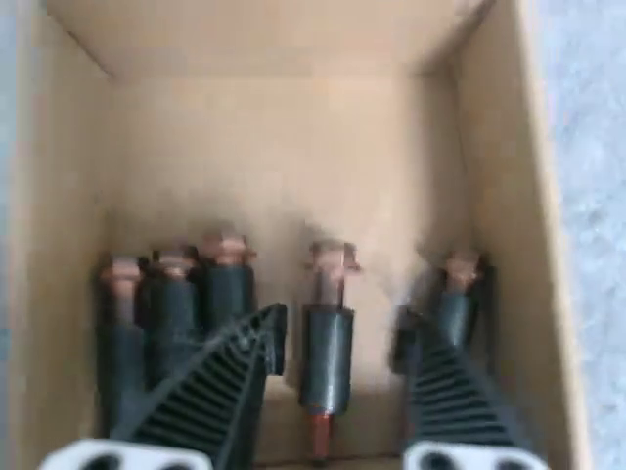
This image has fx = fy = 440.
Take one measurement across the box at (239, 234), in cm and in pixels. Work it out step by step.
Physical size: about 14.8 cm
Edges: (11, 234), (559, 234)
Size in the image = 559 - 11 = 548 px
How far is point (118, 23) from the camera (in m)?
0.148
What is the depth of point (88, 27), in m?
0.148
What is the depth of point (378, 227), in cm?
17.0
